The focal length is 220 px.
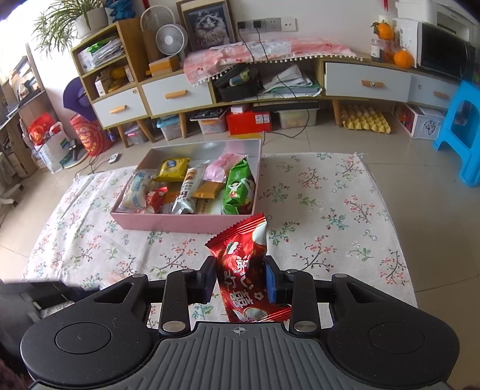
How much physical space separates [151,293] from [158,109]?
3.830ft

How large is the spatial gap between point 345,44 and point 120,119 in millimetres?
1246

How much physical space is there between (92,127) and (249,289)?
157.5 centimetres

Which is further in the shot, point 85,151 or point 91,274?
point 85,151

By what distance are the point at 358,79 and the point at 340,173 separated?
72.7 cm

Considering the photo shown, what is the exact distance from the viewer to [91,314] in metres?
0.053

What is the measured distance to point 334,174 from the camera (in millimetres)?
372

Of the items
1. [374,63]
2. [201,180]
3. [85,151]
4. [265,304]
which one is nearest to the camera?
[265,304]

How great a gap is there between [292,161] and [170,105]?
86.7cm

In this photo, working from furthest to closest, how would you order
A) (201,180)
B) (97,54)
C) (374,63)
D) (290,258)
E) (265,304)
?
(97,54), (374,63), (201,180), (290,258), (265,304)

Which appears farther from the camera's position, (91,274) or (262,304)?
(91,274)

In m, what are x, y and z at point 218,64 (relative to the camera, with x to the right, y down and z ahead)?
(-0.099, -0.631, 0.845)

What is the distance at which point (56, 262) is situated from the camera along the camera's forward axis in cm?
32.6

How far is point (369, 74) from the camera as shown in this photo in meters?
0.741

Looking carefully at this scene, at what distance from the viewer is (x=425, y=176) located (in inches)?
28.38

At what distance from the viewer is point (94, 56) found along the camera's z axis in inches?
30.76

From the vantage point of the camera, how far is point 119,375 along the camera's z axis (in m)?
0.035

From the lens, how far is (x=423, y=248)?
532 mm

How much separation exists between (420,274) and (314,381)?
0.700 meters

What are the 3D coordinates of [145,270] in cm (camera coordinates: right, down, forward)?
(-13.9, 9.3, 29.7)

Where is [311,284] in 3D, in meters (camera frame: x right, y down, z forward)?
(0.027, 0.030, 0.080)

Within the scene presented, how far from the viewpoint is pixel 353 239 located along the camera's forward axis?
0.279 metres

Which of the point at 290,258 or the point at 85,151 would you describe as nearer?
the point at 290,258
